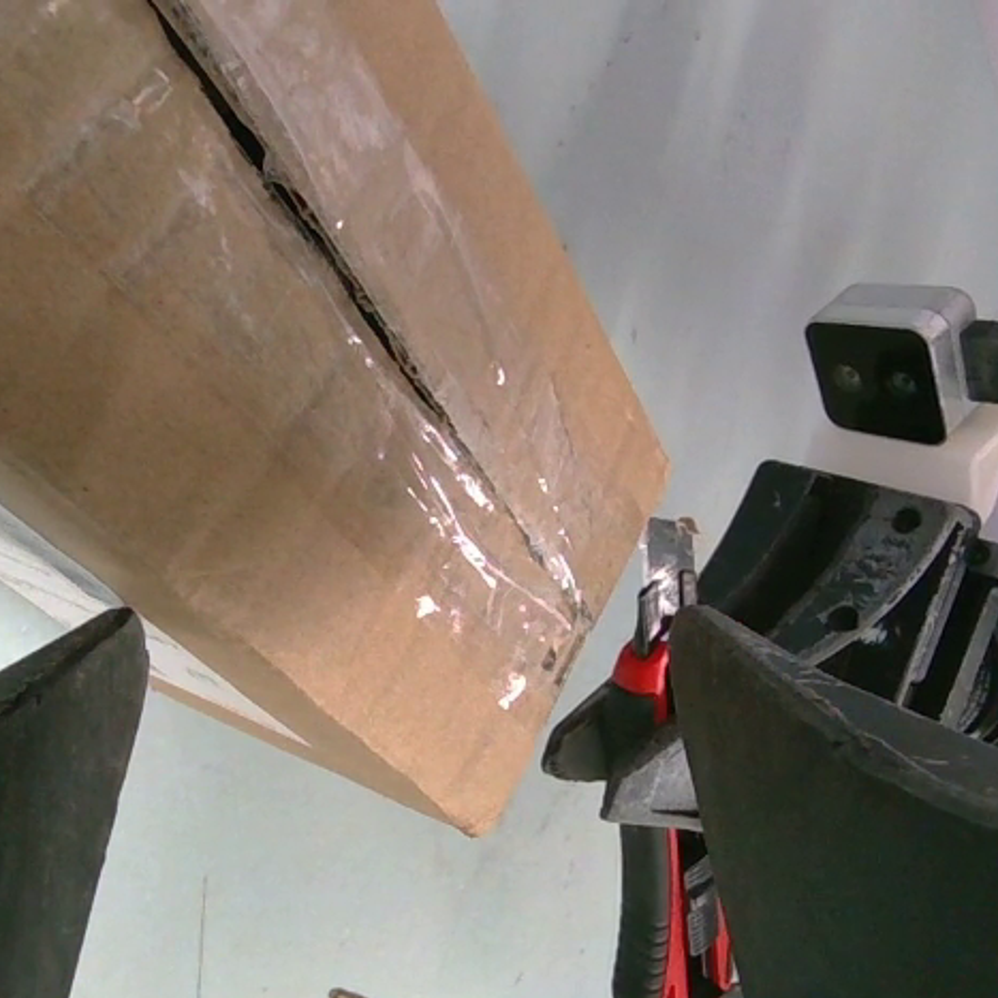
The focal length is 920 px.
how much left or right till im lined up with the box near (139, 236)
I need it in cm. Round it.
3 cm left
At what distance from the camera does the box near (139, 236) appear? I need it in cm. Round it.
11 cm
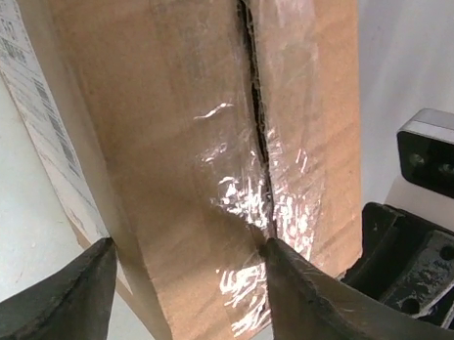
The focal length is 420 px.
At what distance from the camera does the box near (178, 63) appear? I need it in cm. Round it.
10 cm
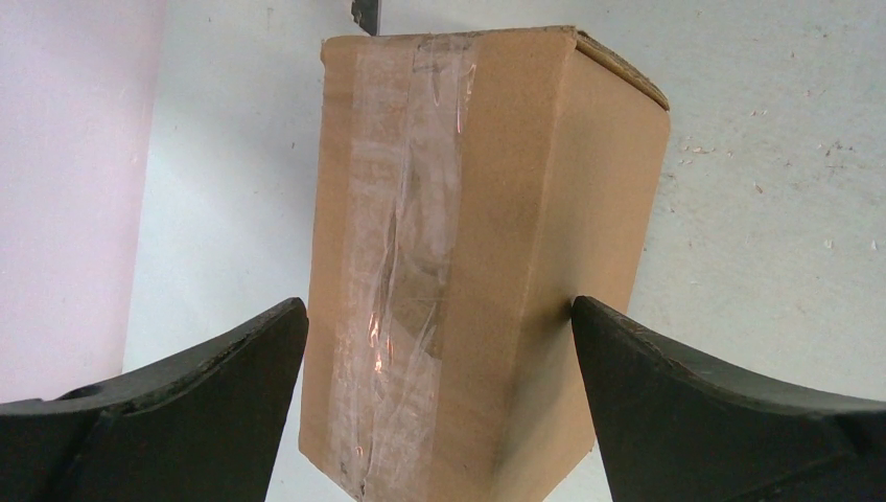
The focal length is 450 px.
At what distance from the camera does the box near (493, 135) appear? I need it in cm. Round it.
12 cm
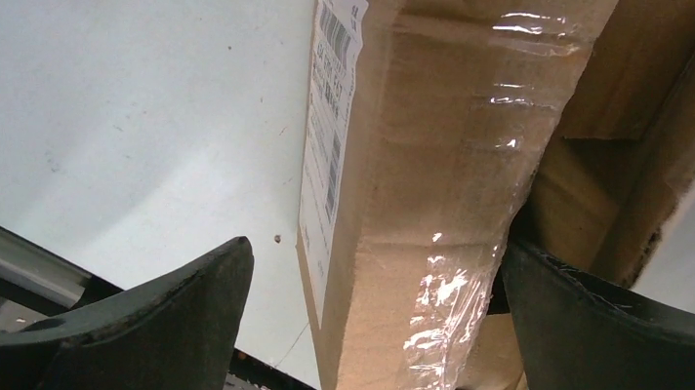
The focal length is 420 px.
At what distance from the camera does the box near (453, 46) appear? I need it in cm. Round it.
9 cm
